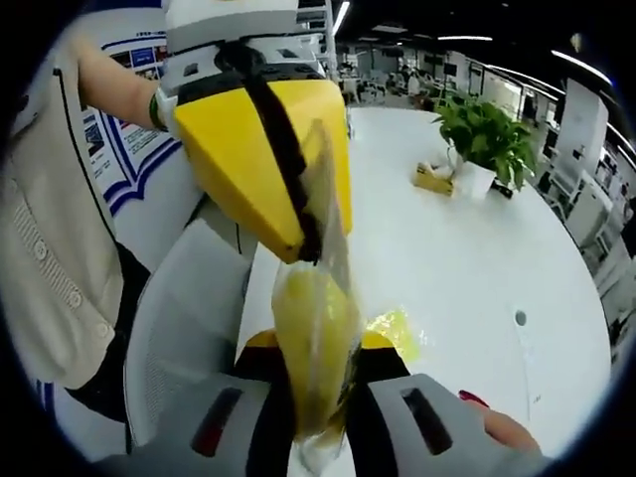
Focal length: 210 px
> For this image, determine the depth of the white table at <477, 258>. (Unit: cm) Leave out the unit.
40.5
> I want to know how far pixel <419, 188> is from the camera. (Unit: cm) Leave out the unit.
61.4
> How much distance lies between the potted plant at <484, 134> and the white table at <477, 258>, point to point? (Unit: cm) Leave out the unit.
33.5
